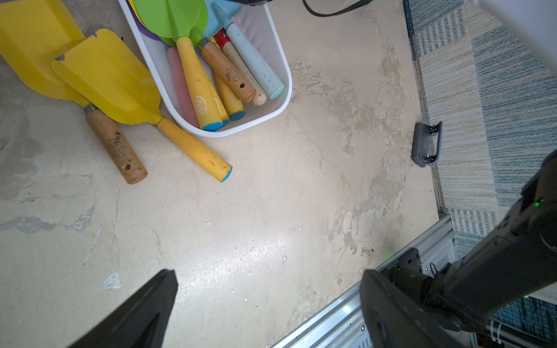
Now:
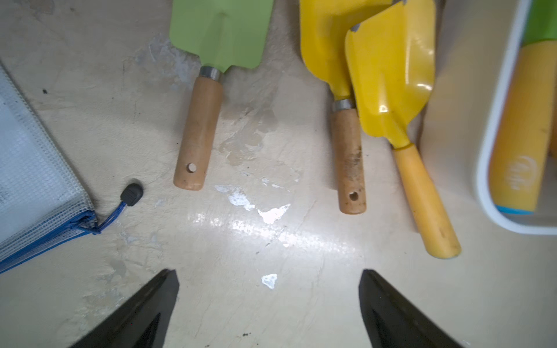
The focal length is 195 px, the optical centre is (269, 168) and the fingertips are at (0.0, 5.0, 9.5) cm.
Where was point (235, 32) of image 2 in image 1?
out of view
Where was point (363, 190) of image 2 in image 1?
[134, 160]
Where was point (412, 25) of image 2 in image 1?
[112, 47]
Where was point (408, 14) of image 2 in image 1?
[103, 41]
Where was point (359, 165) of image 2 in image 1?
[121, 144]
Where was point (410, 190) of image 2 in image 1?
[182, 147]
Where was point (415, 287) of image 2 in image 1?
[242, 212]
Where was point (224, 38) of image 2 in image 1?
out of view
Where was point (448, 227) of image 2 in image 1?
[214, 157]
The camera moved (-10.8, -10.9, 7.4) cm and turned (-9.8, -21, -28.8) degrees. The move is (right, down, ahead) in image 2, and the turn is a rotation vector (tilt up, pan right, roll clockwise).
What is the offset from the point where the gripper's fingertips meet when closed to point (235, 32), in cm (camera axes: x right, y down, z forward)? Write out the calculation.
In image 1: out of view, so can't triangulate
Depth by eye ≈ 14.5 cm
Right of the camera ≈ -2.5 cm
Down from the camera ≈ -9.5 cm
Offset = (right, down, depth) − fingertips = (-2.5, -9.5, 14.5) − (0.0, 5.0, 9.5) = (-2.5, -14.5, 5.0) cm
Is that point where the fingertips would close? no
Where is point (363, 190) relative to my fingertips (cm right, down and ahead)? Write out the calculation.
In image 1: (134, 160)
Lens distortion: small
Corrected for the turn = (134, 160) rotated by (9.8, 21, 28.8) degrees = (241, 89)
Disparity in x = 241 − 363 = -122 px
Pixels from centre = 241 − 269 = -28 px
Depth = (focal length × move right − pixels from centre × move ahead) / disparity = (195 × (-10.8) − (-28) × 7.4) / (-122) = (-2106 − (-207.2)) / (-122) = -1898.8 / (-122) = 15.6 cm
Right of the camera ≈ 7.5 cm
Down from the camera ≈ 1.6 cm
Offset = (right, down, depth) − fingertips = (7.5, 1.6, 15.6) − (0.0, 5.0, 9.5) = (7.5, -3.4, 6.1) cm
Is that point where the fingertips would close? no
